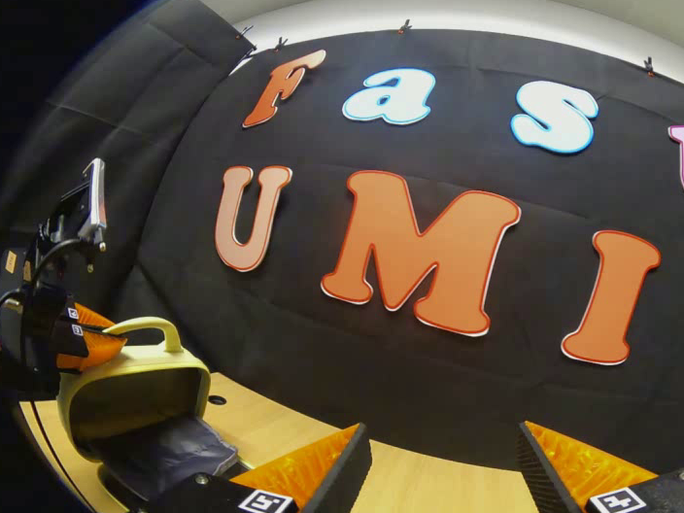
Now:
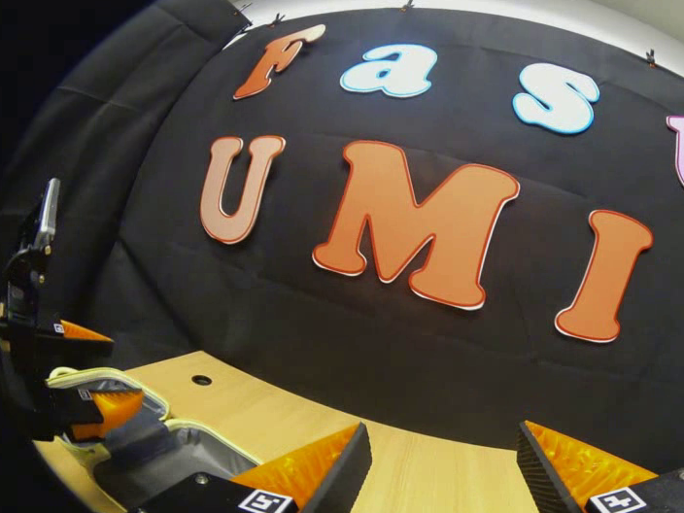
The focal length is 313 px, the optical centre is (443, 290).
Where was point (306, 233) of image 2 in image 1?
[314, 262]
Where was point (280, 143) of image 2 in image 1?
[287, 173]
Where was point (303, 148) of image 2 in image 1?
[309, 178]
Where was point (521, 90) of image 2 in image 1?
[518, 111]
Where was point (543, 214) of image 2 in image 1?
[546, 238]
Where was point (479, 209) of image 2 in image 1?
[481, 236]
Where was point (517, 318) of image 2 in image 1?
[523, 343]
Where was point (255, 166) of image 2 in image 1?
[264, 196]
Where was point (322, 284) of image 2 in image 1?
[331, 312]
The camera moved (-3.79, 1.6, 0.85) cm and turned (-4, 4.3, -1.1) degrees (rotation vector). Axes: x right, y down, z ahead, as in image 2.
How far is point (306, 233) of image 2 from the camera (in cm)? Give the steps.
In image 1: (314, 262)
Lens distortion: too large to triangulate
Estimated depth ≈ 61.4 cm
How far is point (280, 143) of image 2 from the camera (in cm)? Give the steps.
In image 1: (287, 173)
Lens distortion: too large to triangulate
Estimated depth ≈ 58.1 cm
